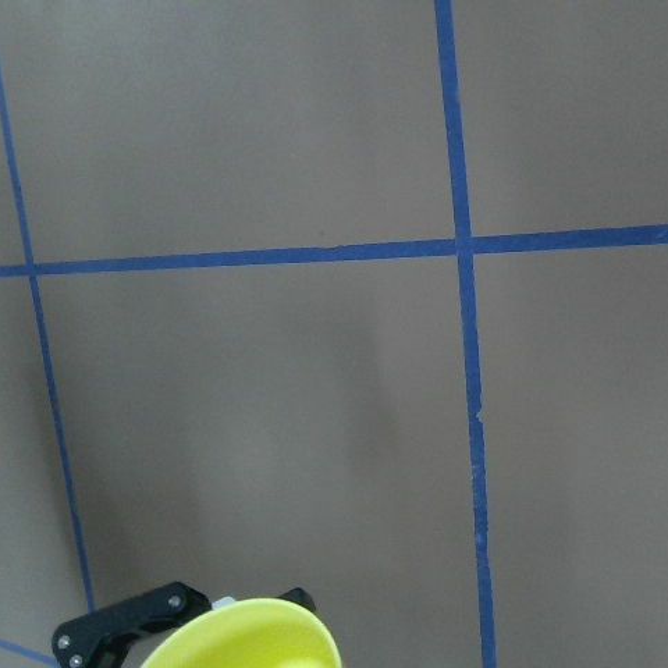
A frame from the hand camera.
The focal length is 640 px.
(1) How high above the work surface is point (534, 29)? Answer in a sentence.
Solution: Measured up from the work surface, point (534, 29) is at 0.0 cm.
